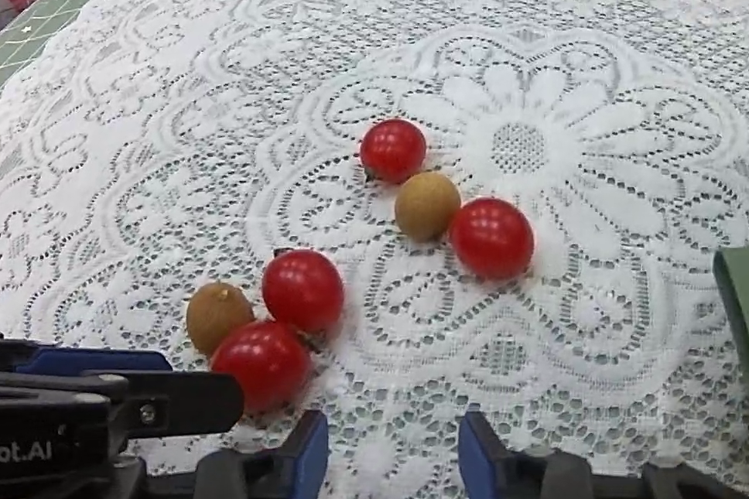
[request] Sweeping across the picture rightward, which of the cherry tomato at (266, 358) or the red tomato at (489, 232) gets touched first? Answer in JSON.
[reply] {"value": "the cherry tomato"}
[request] If a robot misplaced the cherry tomato at (266, 358) onto the red tomato at (489, 232)'s location, which direction in the image fixes it, right or left? Answer in JSON.
[reply] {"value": "left"}
[request] In a NumPy image array indexed as img[row, col] with row 0 at the top, is the row index of the cherry tomato at (266, 358) larger than that of the red tomato at (489, 232)? Answer in JSON.
[reply] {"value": "yes"}
[request] Plotting raw top-origin pixel (x, y) centers on a standard y-up chart, which point sits nearer the chart's bottom, the red tomato at (489, 232) or the cherry tomato at (266, 358)? Answer in JSON.
[reply] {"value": "the red tomato"}
